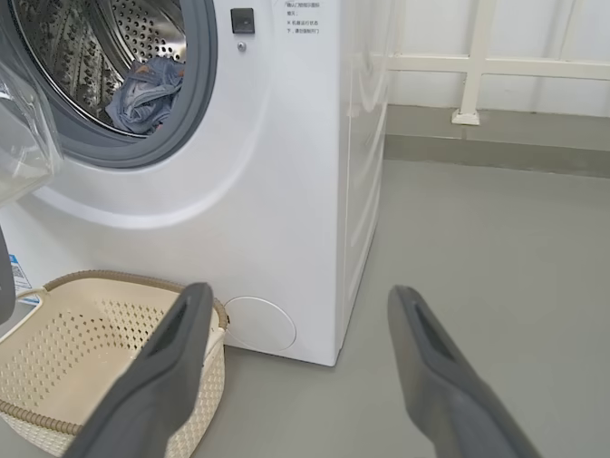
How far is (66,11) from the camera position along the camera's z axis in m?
0.643

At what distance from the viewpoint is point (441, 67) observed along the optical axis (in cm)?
103.7

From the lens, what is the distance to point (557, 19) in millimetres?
1026

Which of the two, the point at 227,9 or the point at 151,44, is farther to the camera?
the point at 151,44

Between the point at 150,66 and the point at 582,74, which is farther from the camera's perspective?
the point at 582,74

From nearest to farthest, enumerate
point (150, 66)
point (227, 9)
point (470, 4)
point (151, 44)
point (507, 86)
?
1. point (227, 9)
2. point (150, 66)
3. point (151, 44)
4. point (470, 4)
5. point (507, 86)

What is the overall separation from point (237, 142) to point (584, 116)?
1.125m

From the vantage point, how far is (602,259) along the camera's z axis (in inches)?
31.98

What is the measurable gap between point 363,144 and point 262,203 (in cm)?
16.8

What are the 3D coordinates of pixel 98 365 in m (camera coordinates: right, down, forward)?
(-0.299, 0.197, 0.629)

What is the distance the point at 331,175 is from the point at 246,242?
138 mm

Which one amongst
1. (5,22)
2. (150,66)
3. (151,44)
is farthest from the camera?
(151,44)

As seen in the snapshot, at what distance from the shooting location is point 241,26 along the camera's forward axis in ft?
1.277

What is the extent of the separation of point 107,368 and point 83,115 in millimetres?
354

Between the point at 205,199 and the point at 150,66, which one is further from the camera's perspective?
the point at 150,66

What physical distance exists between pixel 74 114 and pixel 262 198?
28.8 centimetres

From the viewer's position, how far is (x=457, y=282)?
30.21 inches

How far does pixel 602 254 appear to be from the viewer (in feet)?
2.710

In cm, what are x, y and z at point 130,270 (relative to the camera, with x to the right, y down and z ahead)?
(-23.6, 5.6, 59.1)

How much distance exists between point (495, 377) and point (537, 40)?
33.41 inches

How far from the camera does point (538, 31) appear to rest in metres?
1.049

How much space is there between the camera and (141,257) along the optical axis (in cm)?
57.0

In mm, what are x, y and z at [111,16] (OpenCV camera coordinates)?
(-312, -341, 688)
